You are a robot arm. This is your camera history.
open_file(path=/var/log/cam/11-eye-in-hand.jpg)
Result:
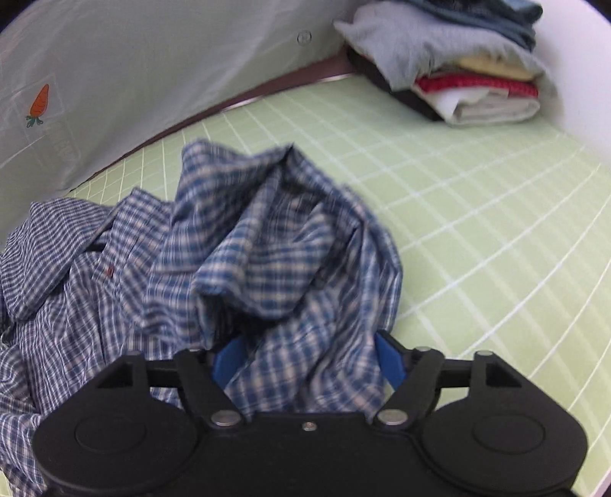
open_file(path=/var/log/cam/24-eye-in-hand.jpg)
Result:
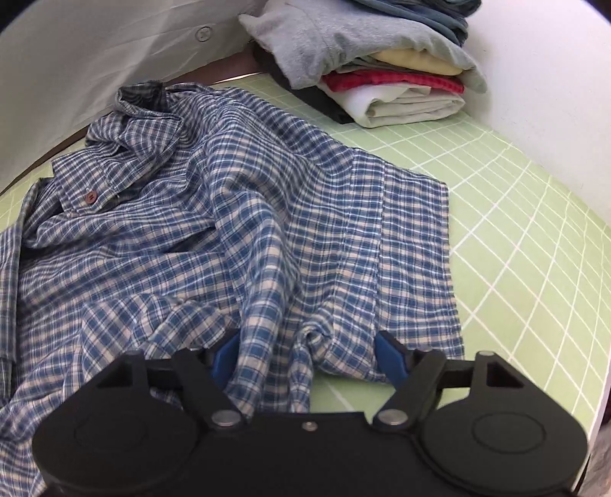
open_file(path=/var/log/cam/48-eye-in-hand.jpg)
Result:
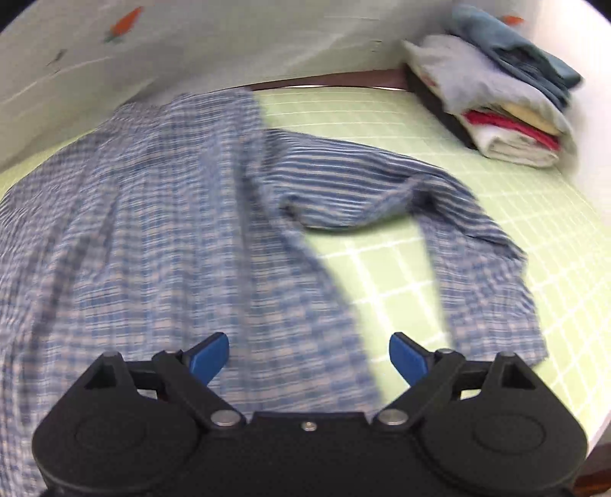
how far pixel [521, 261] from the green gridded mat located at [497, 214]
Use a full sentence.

The vector from pixel [521, 261] to the green gridded mat located at [497, 214] has a length of 83 millimeters.

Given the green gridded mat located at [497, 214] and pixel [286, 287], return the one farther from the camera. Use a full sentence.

Comparing pixel [286, 287] and the green gridded mat located at [497, 214], the more distant object is the green gridded mat located at [497, 214].

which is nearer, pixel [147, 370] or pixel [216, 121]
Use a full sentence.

In the depth comparison of pixel [147, 370] and pixel [216, 121], the closer one is pixel [147, 370].

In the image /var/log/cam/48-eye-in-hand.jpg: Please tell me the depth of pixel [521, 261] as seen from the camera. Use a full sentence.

The camera sees pixel [521, 261] at a depth of 242 millimeters.

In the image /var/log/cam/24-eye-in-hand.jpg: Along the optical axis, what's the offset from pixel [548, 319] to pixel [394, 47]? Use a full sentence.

Behind pixel [548, 319], at a greater camera distance, sits pixel [394, 47], by 53 millimeters.

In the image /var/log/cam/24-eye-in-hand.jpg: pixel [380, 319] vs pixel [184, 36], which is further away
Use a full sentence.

Given pixel [380, 319] and pixel [184, 36], the farther one from the lens is pixel [184, 36].

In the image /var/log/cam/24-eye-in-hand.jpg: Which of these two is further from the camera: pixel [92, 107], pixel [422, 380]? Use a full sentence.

Of the pair pixel [92, 107] and pixel [422, 380], the one farther out is pixel [92, 107].

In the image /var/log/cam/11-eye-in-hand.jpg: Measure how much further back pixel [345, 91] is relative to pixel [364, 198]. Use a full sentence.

Subtracting the depth of pixel [364, 198] from that of pixel [345, 91] gives 165 millimeters.

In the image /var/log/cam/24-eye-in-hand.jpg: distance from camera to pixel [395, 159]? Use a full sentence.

The range from the camera to pixel [395, 159] is 290 millimeters.

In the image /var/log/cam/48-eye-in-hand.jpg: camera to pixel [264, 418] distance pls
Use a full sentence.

From the lens, pixel [264, 418] is about 56 millimeters away.

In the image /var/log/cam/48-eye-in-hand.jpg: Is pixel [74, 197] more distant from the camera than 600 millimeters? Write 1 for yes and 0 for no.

0

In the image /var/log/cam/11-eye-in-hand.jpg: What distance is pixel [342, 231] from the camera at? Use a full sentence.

The depth of pixel [342, 231] is 179 millimeters.

